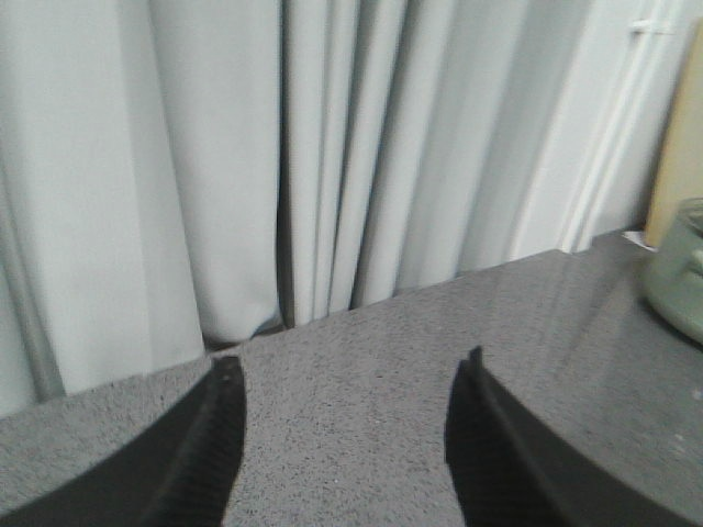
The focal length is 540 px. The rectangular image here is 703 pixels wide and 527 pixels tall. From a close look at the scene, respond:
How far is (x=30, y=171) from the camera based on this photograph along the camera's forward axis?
1.257 feet

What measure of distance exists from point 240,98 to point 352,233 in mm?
206

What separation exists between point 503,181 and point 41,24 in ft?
1.840

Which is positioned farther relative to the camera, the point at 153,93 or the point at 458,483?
the point at 153,93

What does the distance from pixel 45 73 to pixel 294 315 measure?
359mm

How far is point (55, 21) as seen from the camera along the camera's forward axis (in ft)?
1.131

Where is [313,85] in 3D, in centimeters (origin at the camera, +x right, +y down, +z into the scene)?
(-3.5, -14.1, 48.9)

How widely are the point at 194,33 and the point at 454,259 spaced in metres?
0.442

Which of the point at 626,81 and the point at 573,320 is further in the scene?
the point at 626,81

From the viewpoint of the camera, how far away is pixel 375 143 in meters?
0.573

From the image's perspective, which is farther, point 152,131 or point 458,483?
point 152,131

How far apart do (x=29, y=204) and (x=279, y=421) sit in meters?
0.260

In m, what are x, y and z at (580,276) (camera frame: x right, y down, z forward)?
(0.335, 0.050, 0.799)

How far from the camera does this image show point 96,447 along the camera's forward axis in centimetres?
42.2

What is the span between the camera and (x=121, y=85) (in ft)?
1.226

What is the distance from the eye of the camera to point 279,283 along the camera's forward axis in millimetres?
619

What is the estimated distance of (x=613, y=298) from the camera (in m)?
0.753

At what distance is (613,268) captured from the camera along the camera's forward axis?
835mm

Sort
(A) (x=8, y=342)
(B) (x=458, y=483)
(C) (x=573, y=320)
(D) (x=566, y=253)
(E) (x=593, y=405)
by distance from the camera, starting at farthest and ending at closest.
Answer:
(D) (x=566, y=253), (C) (x=573, y=320), (E) (x=593, y=405), (A) (x=8, y=342), (B) (x=458, y=483)

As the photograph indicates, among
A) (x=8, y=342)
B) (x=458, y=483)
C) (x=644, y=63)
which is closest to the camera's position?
(x=458, y=483)

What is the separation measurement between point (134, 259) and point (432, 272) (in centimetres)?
40.8

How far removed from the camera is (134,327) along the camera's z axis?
1.539ft

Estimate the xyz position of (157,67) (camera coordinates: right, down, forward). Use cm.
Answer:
(-14.9, -13.4, 41.9)
